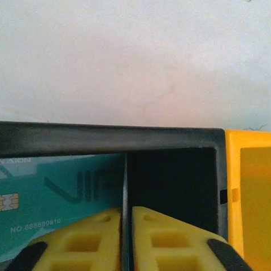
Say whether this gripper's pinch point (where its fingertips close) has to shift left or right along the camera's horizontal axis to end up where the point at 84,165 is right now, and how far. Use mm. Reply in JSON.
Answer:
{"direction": "left", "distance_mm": 28}

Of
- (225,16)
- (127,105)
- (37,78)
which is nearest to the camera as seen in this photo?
(37,78)

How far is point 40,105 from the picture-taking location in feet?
0.440

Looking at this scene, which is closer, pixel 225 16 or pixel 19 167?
pixel 19 167

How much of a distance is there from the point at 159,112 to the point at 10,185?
127mm

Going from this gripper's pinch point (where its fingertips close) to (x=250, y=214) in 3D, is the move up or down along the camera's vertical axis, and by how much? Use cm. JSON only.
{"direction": "down", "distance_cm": 3.9}

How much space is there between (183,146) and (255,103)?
24.6cm

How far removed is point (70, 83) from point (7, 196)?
0.259 ft

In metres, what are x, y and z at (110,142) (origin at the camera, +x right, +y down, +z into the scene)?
(-0.008, 0.002, 0.075)

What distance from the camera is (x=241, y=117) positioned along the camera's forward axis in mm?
274

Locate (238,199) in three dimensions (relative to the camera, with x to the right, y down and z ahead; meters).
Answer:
(0.053, 0.034, 0.119)

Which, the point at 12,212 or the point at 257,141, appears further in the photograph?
the point at 257,141

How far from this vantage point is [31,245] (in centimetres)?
6.1

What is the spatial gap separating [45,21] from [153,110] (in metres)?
0.104

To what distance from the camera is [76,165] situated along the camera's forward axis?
0.132 m

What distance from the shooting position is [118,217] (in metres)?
0.081

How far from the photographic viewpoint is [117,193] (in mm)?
150

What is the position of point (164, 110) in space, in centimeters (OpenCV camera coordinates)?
(2.5, -2.2, 19.7)

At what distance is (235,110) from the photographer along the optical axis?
10.52 inches

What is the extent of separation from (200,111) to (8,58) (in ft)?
0.573

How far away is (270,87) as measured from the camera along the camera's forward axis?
32.5 centimetres

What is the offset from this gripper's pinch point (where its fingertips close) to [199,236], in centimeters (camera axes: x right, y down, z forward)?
(2.3, -0.4, -2.6)

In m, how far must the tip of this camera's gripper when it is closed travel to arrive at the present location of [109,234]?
0.026

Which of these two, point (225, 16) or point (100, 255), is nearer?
point (100, 255)

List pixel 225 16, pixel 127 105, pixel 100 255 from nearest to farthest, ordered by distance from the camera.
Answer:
pixel 100 255
pixel 127 105
pixel 225 16

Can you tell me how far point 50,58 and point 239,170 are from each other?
0.130m

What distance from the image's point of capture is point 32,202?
117 millimetres
